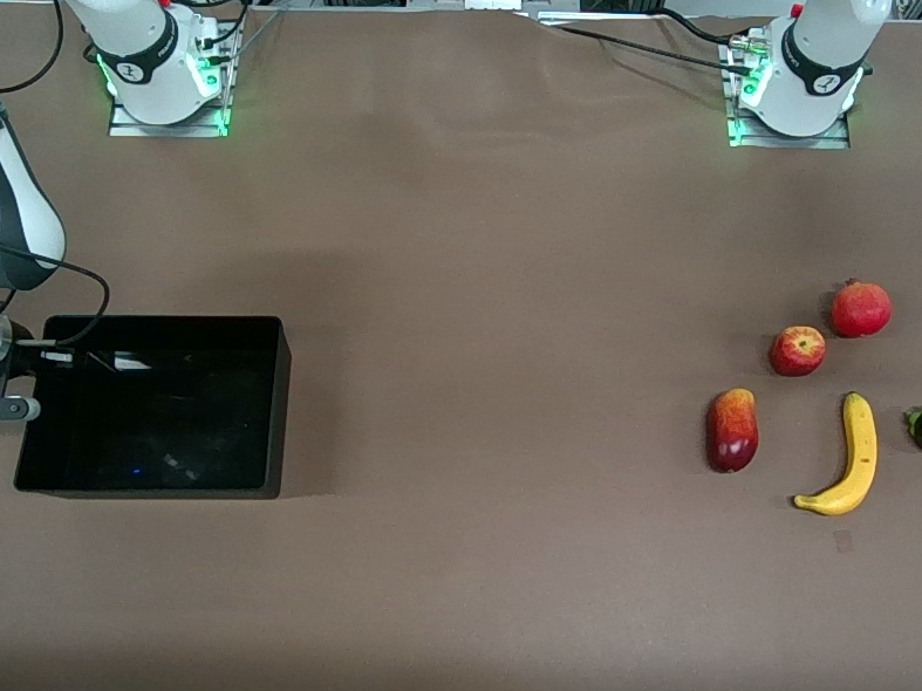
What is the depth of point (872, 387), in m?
1.117
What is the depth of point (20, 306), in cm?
115.9
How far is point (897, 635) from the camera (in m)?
1.005
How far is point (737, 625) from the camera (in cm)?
101.0
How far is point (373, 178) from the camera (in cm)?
123.2
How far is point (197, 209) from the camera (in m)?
1.210
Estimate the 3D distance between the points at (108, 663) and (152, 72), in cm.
86.8
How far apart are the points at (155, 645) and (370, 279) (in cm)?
59.5
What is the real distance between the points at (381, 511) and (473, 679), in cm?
25.4
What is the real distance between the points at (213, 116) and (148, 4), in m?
0.207
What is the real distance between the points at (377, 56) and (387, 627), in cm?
92.7
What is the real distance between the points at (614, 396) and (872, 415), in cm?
35.5
